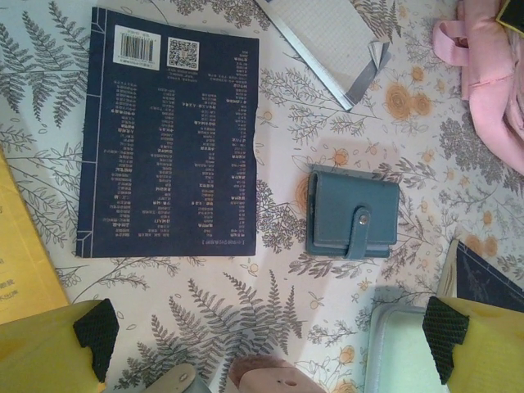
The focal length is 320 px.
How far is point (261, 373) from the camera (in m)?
0.231
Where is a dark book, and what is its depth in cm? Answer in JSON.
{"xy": [470, 278], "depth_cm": 38.4}
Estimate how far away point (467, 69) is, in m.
0.425
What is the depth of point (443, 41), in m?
0.410
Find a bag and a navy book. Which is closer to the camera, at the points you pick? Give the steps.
Bag: at (473, 42), depth ~ 40.6 cm
Navy book: at (168, 182), depth ~ 24.4 cm
Depths: 24.4 < 40.6
Closer to the camera: navy book
